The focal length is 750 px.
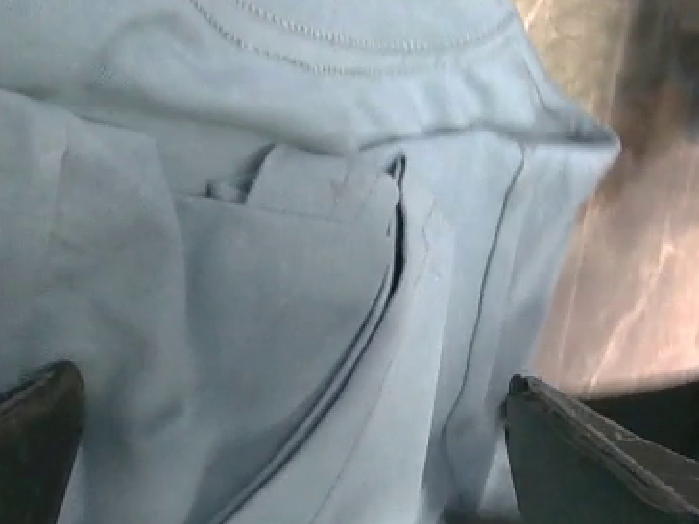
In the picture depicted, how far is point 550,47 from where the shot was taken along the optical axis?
0.28 m

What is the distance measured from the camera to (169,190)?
0.516 ft

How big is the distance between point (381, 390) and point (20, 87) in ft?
0.42

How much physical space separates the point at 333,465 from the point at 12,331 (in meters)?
0.10

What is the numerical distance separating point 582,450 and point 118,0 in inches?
4.37

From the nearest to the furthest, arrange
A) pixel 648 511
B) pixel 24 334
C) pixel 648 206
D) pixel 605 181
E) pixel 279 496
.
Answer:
pixel 648 511 → pixel 24 334 → pixel 279 496 → pixel 605 181 → pixel 648 206

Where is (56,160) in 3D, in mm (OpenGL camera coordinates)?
(-54, 19, -138)

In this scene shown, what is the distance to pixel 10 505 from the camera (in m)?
0.11

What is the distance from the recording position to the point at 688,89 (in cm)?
40.5

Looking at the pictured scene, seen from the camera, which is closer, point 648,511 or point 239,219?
point 648,511

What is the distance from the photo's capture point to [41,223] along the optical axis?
13.8cm

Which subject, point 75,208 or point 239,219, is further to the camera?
point 239,219

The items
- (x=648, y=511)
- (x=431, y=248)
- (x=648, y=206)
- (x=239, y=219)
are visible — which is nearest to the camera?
(x=648, y=511)

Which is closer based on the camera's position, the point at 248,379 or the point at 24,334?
the point at 24,334

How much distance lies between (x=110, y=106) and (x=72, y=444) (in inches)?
2.62

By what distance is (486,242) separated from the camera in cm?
25.7

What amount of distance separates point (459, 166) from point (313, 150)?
0.06 meters

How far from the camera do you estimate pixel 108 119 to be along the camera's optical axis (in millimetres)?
147

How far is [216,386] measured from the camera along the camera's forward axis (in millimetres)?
179

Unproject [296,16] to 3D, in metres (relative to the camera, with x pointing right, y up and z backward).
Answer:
(-0.012, 0.056, -0.174)

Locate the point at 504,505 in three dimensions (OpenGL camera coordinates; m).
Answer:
(0.047, -0.074, -0.227)

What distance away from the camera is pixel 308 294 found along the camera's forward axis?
192 mm

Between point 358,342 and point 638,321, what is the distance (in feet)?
0.85
